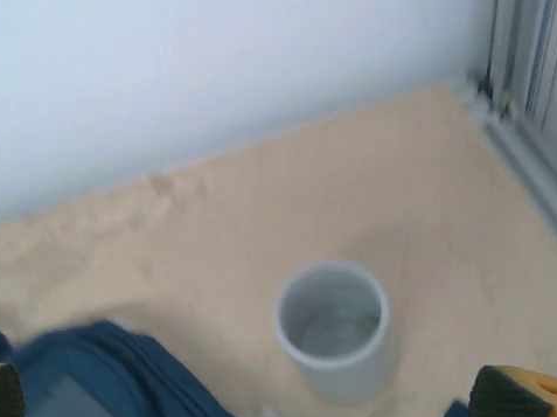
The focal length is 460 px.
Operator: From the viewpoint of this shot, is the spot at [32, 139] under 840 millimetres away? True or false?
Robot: true
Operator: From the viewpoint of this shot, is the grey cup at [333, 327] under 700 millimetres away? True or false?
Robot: true
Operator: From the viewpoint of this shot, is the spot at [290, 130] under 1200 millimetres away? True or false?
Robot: true
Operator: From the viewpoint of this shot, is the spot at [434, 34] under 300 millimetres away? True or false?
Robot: false
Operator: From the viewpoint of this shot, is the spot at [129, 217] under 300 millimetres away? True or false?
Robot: false
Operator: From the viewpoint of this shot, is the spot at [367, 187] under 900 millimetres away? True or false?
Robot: true
